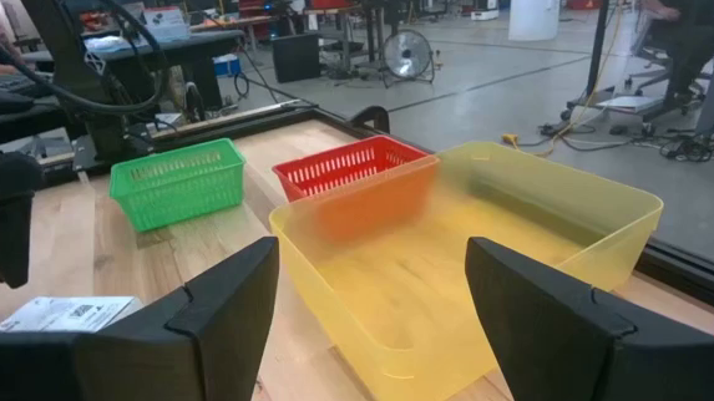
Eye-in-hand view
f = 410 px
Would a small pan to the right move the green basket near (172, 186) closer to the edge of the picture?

Yes

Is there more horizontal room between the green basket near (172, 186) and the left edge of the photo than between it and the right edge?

No

